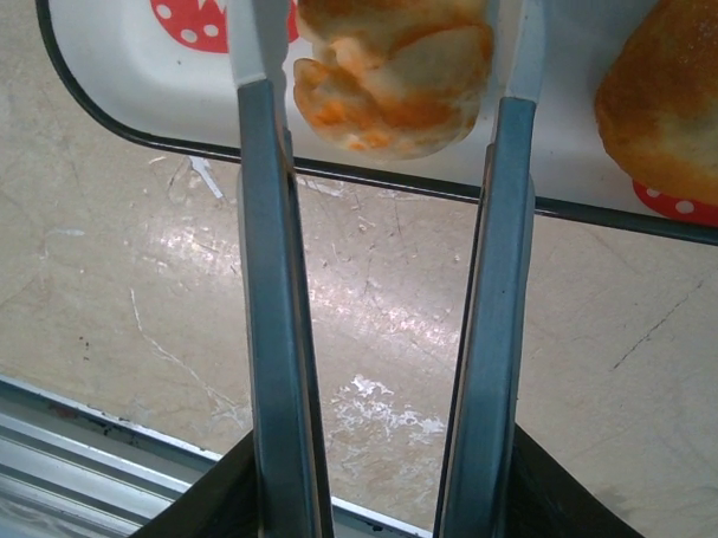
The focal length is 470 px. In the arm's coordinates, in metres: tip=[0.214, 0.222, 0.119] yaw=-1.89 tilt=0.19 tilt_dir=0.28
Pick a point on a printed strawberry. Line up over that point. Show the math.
Printed strawberry: pixel (679, 209)
Spot straight below the gripper: (414, 272)
Gap right in the image ≈ 0.097 m
Gap up in the image ≈ 0.031 m
Image right, in the arm's axes = (cos(yaw), sin(yaw)) = (cos(-1.89), sin(-1.89)) = (-0.314, -0.949)
Image up, in the arm's axes = (-sin(yaw), cos(yaw)) = (0.949, -0.314)
Move = gap right × image right + gap up × image up = 0.097 × (-0.314, -0.949) + 0.031 × (0.949, -0.314) = (-0.001, -0.102) m
Target = tip + move = (0.214, 0.222) + (-0.001, -0.102) = (0.213, 0.120) m
Distance to move = √((-0.001)² + (-0.102)²) = 0.102 m
Lined up before moving (within 0.02 m)? 0.102 ≥ 0.02, so no
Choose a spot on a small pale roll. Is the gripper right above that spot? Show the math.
Small pale roll: pixel (390, 88)
Spot straight below the gripper: (414, 272)
Gap right in the image ≈ -0.005 m
Gap up in the image ≈ 0.071 m
Image right, in the arm's axes = (cos(yaw), sin(yaw)) = (cos(-1.89), sin(-1.89)) = (-0.314, -0.949)
Image up, in the arm's axes = (-sin(yaw), cos(yaw)) = (0.949, -0.314)
Move = gap right × image right + gap up × image up = -0.005 × (-0.314, -0.949) + 0.071 × (0.949, -0.314) = (0.069, -0.018) m
Target = tip + move = (0.214, 0.222) + (0.069, -0.018) = (0.283, 0.204) m
Distance to move = √(0.069² + (-0.018)²) = 0.071 m
Lined up (within 0.02 m)? 0.071 ≥ 0.02, so no
